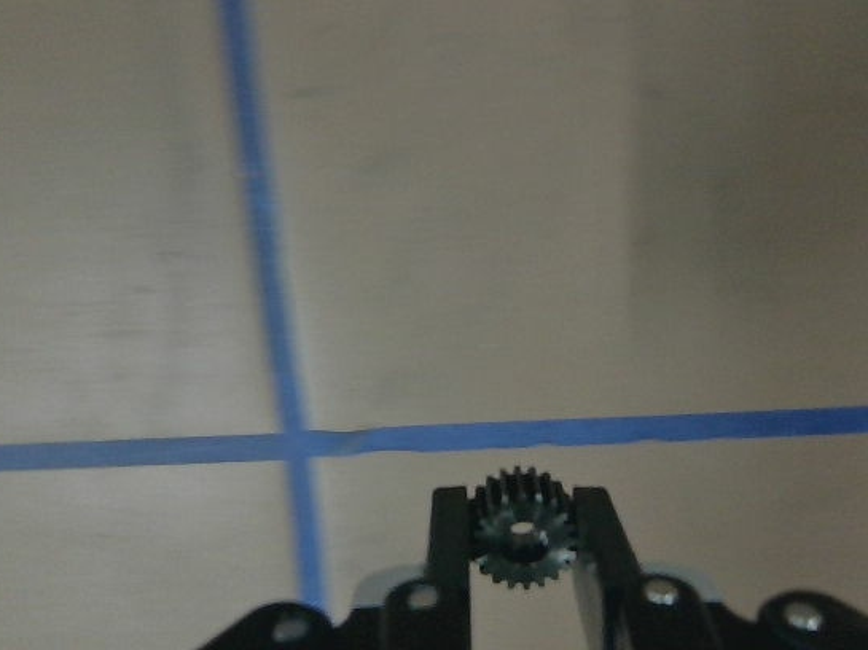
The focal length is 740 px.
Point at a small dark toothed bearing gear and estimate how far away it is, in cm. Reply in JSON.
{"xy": [523, 531], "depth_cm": 15.2}
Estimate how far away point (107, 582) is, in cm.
26.4
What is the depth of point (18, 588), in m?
0.27
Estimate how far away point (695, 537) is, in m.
0.26
